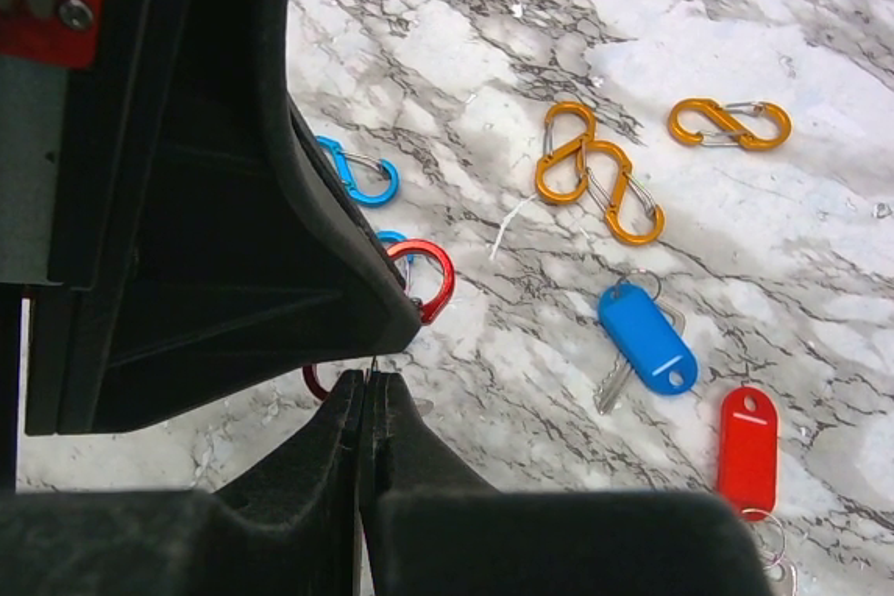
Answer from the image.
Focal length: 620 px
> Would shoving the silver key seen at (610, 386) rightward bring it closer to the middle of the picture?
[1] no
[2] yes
1
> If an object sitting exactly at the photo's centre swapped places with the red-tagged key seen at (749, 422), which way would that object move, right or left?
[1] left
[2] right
2
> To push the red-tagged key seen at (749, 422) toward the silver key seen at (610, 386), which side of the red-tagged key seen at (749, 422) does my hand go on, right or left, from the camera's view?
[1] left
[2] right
2
